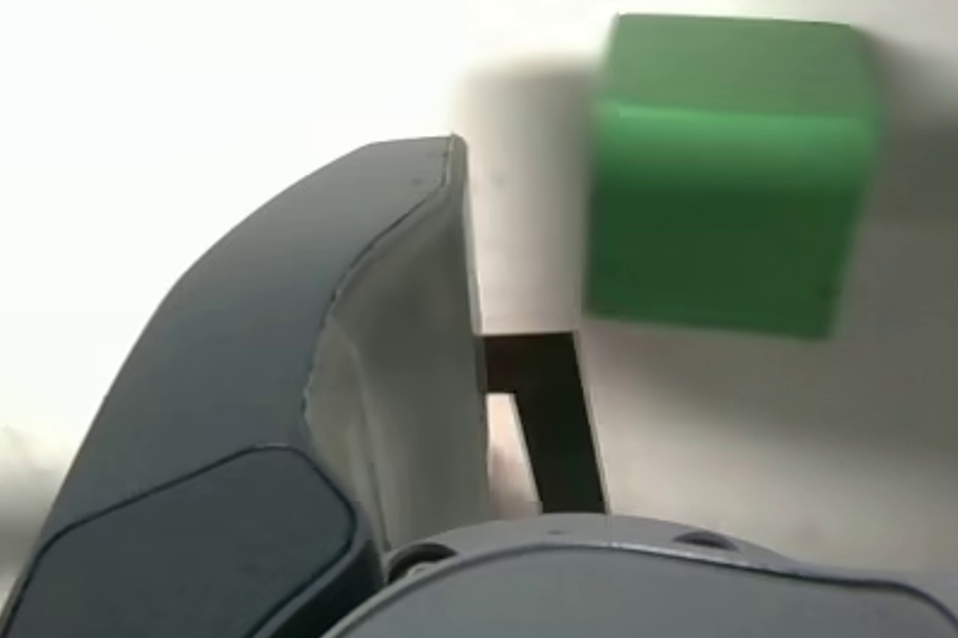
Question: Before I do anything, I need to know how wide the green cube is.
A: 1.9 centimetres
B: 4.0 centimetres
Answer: B: 4.0 centimetres

